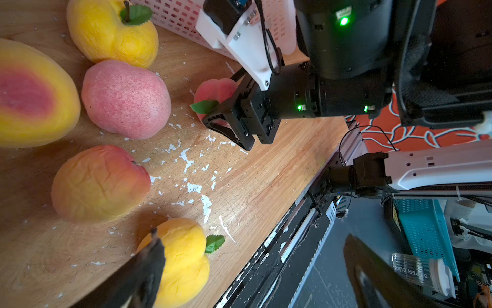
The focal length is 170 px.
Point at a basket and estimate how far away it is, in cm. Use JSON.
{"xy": [421, 215], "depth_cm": 58.9}
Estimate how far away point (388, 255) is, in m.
0.588
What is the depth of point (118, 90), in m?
0.161
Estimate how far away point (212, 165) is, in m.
0.279
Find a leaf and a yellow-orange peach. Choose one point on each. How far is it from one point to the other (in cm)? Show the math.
Leaf: pixel (141, 12), depth ≈ 17.5 cm
Yellow-orange peach: pixel (100, 185), depth ≈ 14.5 cm
Offset across the image ≈ 15.9 cm
Depth offset = 17.5 - 14.5 = 3.0 cm
Total distance = √(offset across the image² + depth offset²) = √(15.9² + 3.0²) = 16.2 cm
